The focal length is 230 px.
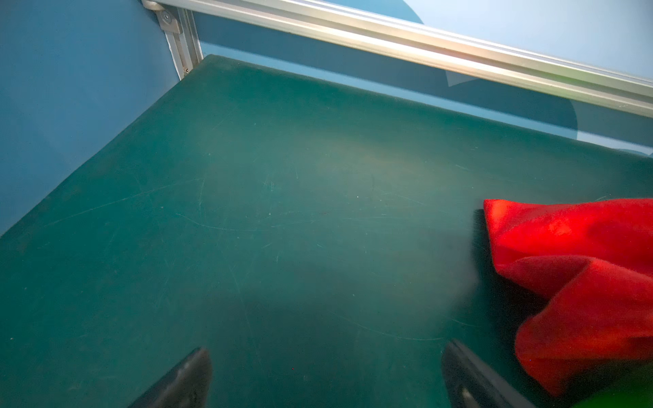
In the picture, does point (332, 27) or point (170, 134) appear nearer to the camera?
point (170, 134)

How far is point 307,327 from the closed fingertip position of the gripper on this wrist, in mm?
69

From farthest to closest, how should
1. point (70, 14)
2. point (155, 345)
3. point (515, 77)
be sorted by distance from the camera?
point (515, 77) > point (70, 14) > point (155, 345)

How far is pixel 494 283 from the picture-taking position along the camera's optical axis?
0.196 meters

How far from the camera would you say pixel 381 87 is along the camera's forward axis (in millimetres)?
380

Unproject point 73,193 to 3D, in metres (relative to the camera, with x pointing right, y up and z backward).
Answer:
(-0.207, 0.013, -0.189)

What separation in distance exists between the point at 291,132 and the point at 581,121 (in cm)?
47.0

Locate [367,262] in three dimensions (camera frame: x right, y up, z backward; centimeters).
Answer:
(3.7, -4.2, -19.1)

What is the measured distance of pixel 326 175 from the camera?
0.240m

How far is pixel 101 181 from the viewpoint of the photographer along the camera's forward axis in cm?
19.9

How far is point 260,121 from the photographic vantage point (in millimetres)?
276

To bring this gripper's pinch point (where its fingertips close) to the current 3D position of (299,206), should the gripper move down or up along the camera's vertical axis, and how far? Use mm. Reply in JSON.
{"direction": "up", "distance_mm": 54}

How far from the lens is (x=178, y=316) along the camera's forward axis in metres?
0.150

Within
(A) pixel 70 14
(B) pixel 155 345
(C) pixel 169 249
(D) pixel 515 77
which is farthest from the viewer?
(D) pixel 515 77

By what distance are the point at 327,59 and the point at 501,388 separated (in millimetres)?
412

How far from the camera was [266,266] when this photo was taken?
0.177 meters

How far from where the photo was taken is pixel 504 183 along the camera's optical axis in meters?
0.272

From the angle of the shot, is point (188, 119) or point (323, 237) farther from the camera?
point (188, 119)

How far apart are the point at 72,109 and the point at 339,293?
328 millimetres

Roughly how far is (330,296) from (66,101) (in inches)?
12.81

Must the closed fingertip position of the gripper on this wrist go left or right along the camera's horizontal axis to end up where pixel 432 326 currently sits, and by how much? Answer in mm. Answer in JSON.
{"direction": "right", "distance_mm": 82}

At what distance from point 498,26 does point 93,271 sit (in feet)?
1.605

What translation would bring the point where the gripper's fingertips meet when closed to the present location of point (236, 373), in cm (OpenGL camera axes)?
(-5.2, -4.2, -4.4)

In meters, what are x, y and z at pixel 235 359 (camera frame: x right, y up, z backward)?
(-0.055, -0.087, -0.142)

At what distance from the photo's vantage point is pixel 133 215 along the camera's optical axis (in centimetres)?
18.5

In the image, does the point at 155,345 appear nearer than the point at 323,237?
Yes

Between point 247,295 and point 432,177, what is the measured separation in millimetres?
223
